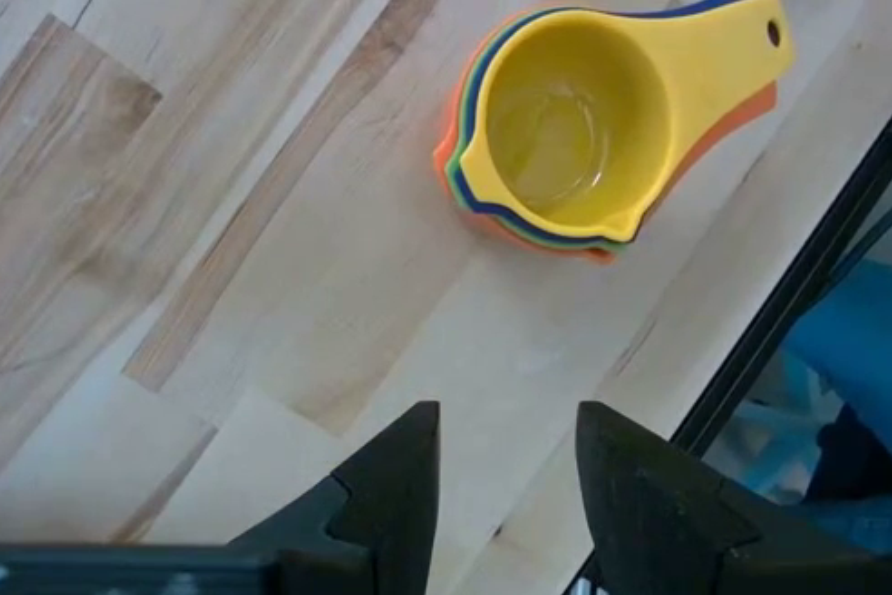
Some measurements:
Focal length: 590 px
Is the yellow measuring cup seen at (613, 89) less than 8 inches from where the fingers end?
yes
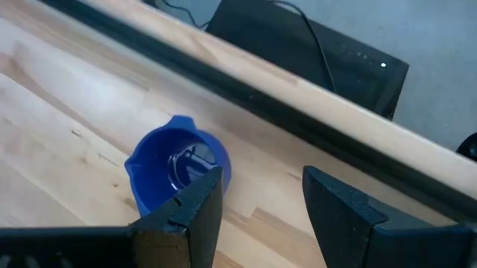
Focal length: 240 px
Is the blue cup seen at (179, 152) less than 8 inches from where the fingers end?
yes
